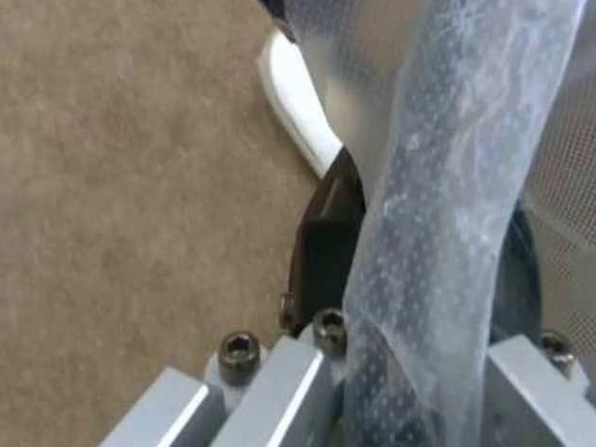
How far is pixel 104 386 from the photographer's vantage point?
36.1 cm

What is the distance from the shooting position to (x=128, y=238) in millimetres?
390

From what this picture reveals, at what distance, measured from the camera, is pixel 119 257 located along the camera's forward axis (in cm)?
38.5

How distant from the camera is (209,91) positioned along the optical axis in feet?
1.483

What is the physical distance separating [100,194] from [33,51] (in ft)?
0.363

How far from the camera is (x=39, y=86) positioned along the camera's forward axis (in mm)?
393

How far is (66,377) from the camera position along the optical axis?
353mm

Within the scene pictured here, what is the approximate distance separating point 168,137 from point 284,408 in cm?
37.4

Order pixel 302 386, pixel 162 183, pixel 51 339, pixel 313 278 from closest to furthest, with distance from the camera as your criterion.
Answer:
pixel 302 386, pixel 313 278, pixel 51 339, pixel 162 183

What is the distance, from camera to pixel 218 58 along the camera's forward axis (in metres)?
0.464

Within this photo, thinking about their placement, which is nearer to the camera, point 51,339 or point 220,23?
point 51,339

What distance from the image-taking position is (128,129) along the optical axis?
0.411 m

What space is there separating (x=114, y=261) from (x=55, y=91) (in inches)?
4.80

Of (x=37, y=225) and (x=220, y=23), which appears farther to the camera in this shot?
(x=220, y=23)

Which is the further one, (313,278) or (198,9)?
(198,9)

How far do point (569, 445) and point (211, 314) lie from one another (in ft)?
1.179

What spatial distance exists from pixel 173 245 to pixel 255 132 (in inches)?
4.67

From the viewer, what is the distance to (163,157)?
0.417 m

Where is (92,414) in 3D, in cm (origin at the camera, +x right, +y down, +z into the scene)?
(-15.4, 10.7, 35.4)

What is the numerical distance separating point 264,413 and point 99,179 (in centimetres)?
35.7

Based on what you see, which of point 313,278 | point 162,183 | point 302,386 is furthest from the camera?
point 162,183

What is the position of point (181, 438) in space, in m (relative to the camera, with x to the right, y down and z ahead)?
(-0.019, 0.026, 0.076)

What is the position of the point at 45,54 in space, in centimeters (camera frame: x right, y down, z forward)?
(-21.6, -10.9, 40.2)
